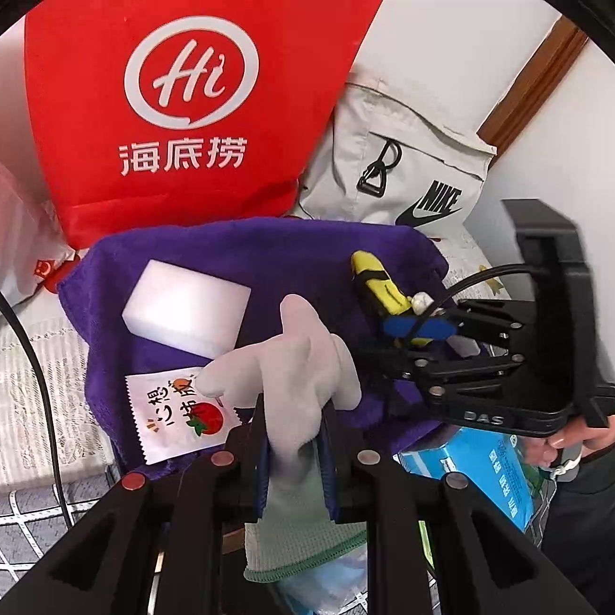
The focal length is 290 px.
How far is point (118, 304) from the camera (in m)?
0.18
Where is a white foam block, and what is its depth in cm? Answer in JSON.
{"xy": [180, 308], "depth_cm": 18.1}
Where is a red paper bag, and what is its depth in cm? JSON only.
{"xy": [183, 111], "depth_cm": 14.2}
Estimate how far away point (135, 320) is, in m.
0.17
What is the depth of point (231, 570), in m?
0.10
